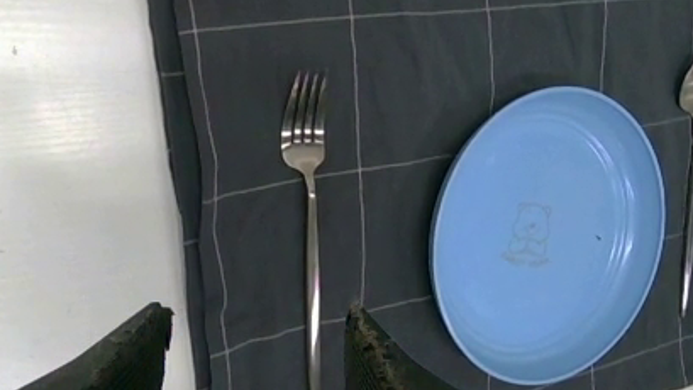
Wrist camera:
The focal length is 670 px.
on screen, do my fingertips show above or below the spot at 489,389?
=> above
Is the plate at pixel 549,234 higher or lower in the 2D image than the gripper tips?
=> higher
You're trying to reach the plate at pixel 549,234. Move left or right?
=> right
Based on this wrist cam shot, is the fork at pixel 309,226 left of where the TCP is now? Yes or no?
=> no
